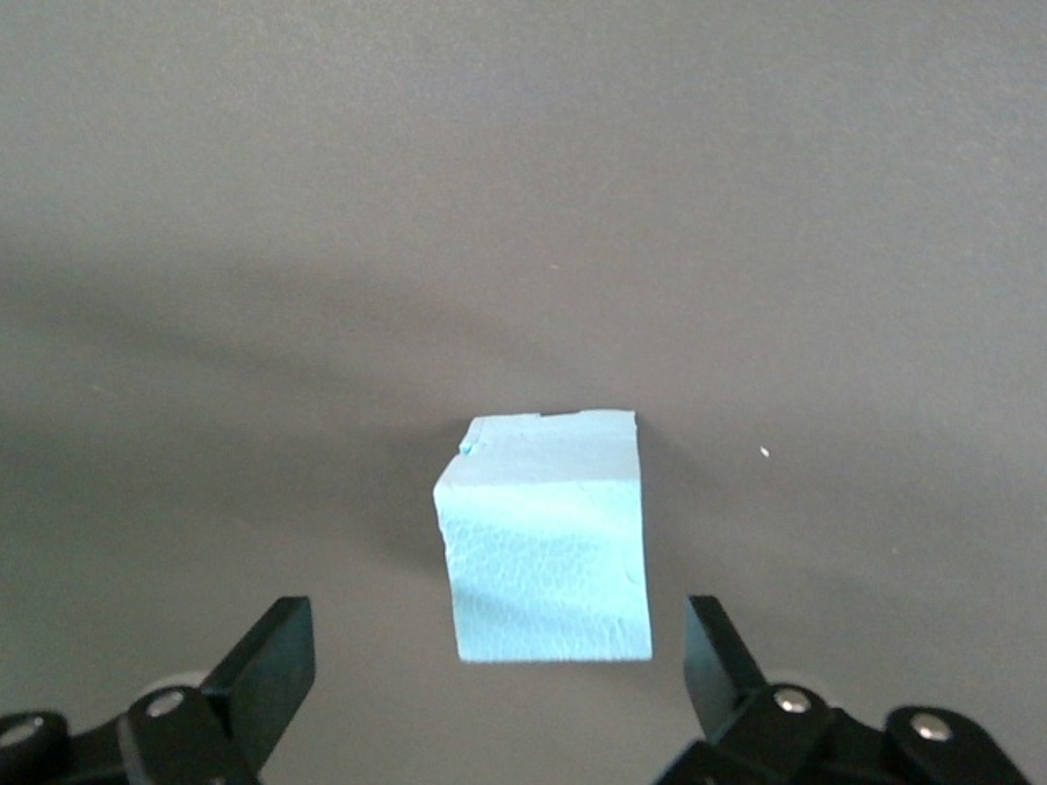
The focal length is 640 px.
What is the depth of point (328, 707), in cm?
27.9
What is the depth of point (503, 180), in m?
0.212
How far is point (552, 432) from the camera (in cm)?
21.7
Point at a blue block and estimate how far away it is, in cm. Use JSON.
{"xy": [535, 494], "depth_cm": 17.9}
